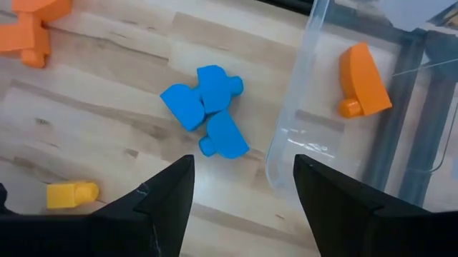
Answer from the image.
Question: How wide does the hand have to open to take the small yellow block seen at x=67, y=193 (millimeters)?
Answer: 34 mm

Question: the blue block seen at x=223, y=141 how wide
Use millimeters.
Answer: 57 mm

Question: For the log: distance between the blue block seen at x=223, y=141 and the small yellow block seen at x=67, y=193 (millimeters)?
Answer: 221 mm

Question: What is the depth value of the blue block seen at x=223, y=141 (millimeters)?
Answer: 310 mm

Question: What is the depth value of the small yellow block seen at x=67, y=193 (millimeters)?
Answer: 310 mm

